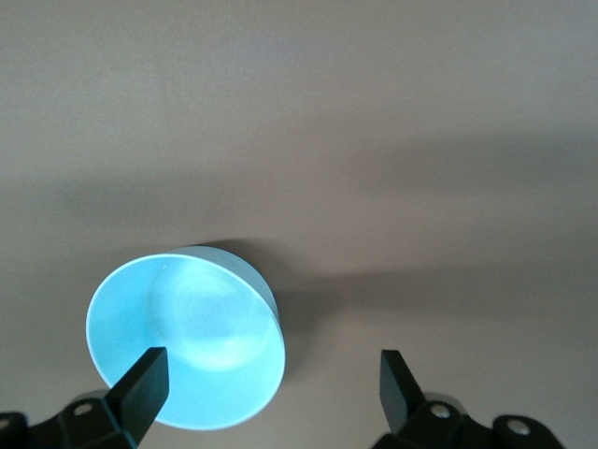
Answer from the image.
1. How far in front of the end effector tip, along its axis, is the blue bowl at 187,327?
3.5 inches
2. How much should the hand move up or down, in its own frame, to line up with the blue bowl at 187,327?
0.9 inches down
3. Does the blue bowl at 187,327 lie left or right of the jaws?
left
